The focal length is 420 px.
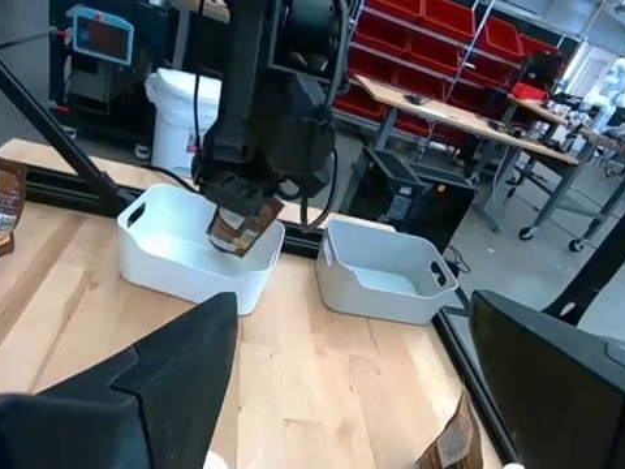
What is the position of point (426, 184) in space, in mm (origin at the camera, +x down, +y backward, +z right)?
(-287, -2422, 652)

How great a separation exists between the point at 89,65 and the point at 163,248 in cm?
228.2

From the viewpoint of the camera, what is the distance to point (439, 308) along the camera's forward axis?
2.070 ft

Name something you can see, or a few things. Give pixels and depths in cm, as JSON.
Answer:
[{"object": "small brown packet", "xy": [240, 227], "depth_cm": 53.6}]

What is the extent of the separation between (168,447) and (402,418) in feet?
1.54

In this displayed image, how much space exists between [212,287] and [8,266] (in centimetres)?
23.7

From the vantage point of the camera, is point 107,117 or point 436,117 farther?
point 436,117

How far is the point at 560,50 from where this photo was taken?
450.2cm

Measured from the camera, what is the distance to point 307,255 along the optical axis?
712 mm

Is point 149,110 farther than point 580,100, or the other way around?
point 580,100

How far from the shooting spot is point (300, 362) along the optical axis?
50.5 cm

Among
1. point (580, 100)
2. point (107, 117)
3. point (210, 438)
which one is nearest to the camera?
point (210, 438)

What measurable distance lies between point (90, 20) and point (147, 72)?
1.371 ft

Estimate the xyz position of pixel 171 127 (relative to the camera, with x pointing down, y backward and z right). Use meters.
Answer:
(-0.551, -2.157, -0.726)

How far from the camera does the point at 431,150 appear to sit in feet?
16.00

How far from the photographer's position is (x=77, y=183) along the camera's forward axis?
2.077 feet

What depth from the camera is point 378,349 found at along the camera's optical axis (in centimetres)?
57.0

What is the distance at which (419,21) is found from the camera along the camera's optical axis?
12.835ft
